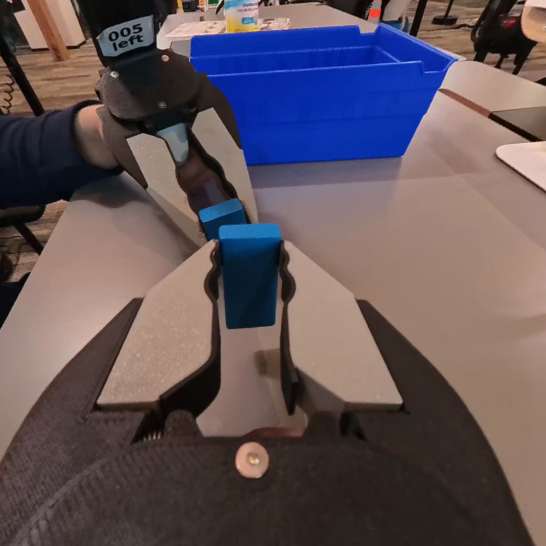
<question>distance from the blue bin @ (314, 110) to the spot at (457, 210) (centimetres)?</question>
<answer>17.9 centimetres.</answer>
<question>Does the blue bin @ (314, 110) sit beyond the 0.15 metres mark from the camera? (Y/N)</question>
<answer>Y.</answer>
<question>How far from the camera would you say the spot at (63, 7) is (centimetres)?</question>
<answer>366.0 centimetres.</answer>
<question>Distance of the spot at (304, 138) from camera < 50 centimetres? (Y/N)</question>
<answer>Y.</answer>
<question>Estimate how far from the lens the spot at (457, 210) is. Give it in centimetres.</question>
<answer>29.1 centimetres.</answer>
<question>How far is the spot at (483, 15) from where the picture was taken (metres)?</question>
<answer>2.343 metres.</answer>
